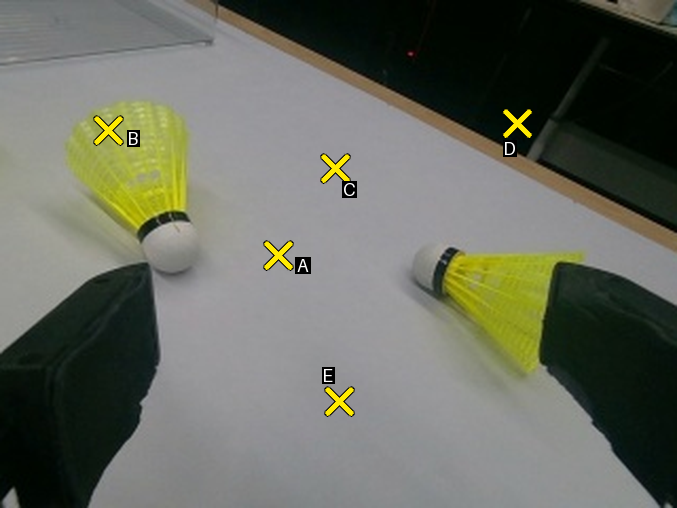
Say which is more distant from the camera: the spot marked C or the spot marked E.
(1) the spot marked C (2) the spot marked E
1

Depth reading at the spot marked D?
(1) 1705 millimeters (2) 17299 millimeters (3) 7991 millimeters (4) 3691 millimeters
1

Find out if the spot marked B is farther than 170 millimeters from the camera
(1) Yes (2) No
1

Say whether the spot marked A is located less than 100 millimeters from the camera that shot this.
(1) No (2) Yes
1

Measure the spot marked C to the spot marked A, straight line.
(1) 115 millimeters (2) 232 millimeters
1

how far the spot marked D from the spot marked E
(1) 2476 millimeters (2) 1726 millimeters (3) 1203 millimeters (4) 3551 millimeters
2

